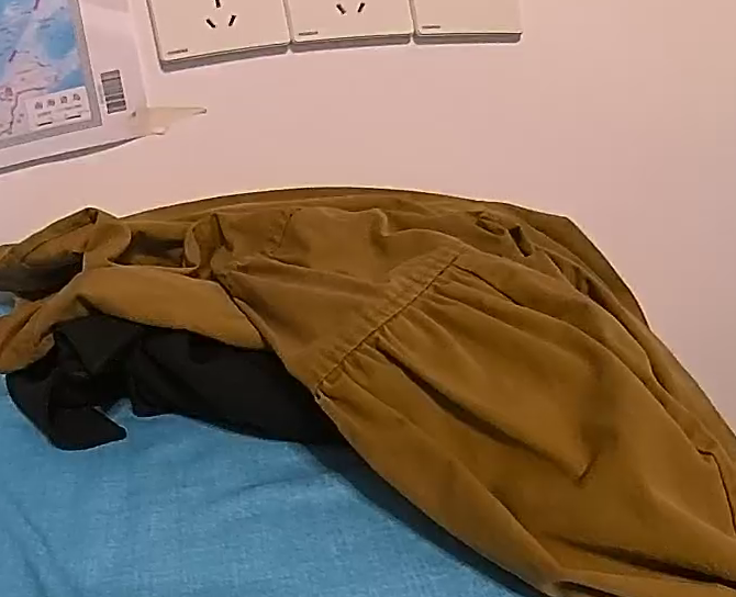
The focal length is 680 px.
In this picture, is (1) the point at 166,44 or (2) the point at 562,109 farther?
(2) the point at 562,109

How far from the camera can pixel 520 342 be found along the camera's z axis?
0.895ft

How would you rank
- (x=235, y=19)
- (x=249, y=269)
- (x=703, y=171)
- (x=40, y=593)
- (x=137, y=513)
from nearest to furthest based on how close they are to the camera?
(x=40, y=593)
(x=137, y=513)
(x=249, y=269)
(x=235, y=19)
(x=703, y=171)

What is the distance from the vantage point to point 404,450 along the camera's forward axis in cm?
25.5

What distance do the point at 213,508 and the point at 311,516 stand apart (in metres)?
0.045

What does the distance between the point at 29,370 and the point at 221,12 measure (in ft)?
0.865

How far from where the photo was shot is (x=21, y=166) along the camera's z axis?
0.405 meters

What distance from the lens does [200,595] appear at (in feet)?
0.746

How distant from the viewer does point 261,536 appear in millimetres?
261

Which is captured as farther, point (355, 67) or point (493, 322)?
point (355, 67)

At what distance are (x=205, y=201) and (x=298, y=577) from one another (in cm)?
27.6

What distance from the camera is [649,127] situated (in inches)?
20.76

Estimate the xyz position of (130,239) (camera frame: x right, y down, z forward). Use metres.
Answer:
(-0.131, -0.036, 0.360)

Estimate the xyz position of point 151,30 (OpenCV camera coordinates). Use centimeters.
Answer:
(-12.9, -18.4, 40.5)

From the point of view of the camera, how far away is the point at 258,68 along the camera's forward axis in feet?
1.419

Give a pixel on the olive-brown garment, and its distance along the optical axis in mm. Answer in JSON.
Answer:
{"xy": [463, 369], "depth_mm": 270}

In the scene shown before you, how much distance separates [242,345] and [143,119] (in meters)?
0.198

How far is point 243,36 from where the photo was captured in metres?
0.423
